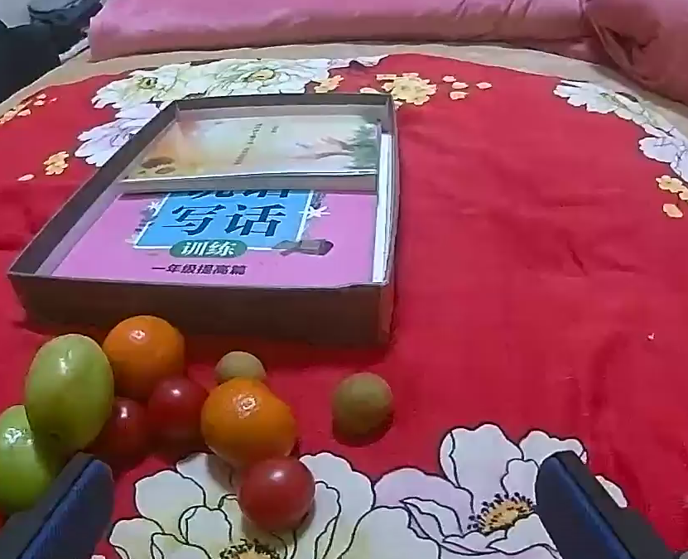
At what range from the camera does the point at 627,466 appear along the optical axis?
0.184 metres

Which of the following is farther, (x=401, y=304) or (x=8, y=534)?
(x=401, y=304)

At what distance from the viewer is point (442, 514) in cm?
17.7

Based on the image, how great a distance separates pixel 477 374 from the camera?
23.1 cm

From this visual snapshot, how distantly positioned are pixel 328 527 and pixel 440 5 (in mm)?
802

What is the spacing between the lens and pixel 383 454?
203mm

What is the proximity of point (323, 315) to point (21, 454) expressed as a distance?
0.513 ft

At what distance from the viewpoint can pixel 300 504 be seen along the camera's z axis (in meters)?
0.176

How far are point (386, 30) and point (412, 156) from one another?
0.470 meters

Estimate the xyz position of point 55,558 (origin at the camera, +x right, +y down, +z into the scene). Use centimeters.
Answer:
(-5.3, 5.0, 7.1)

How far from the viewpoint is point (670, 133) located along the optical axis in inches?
17.19

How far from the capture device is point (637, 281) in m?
0.275

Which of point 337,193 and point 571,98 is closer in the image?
point 337,193

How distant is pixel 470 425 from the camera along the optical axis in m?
0.208

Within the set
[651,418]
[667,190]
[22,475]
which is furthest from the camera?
[667,190]

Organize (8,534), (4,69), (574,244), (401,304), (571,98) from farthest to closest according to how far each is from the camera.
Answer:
(4,69) → (571,98) → (574,244) → (401,304) → (8,534)

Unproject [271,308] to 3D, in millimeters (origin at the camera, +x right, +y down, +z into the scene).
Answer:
(-35, 14, 245)

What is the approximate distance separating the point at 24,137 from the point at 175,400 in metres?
0.488

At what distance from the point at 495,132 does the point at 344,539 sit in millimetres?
375

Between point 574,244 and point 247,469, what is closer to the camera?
point 247,469

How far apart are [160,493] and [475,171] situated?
316mm

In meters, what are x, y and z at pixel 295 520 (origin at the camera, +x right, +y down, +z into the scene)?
(-0.018, 0.091, 0.177)

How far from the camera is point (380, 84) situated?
0.550 meters
